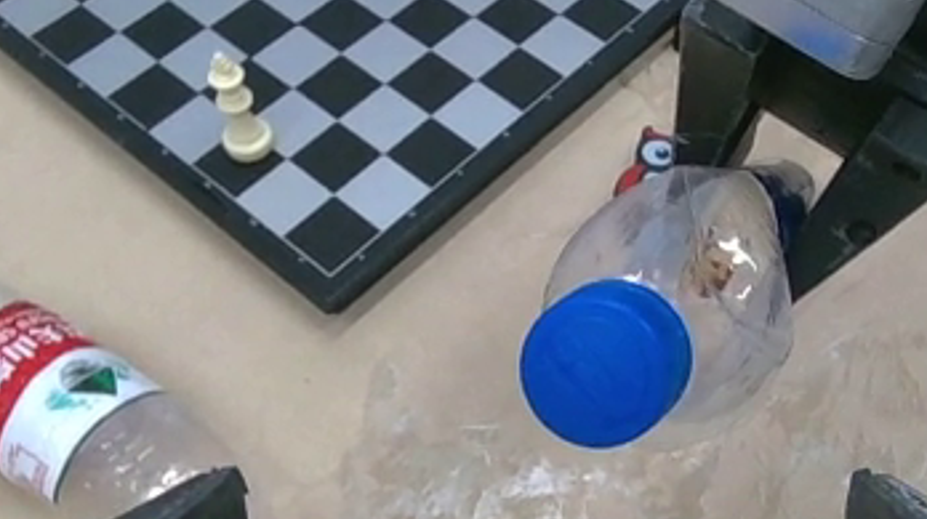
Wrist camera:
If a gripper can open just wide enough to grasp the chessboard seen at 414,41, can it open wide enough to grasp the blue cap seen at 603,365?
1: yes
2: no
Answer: 1
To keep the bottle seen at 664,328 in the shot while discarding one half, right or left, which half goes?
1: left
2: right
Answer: 1
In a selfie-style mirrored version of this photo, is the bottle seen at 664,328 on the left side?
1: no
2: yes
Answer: 2
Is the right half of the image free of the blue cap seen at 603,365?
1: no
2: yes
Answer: 1
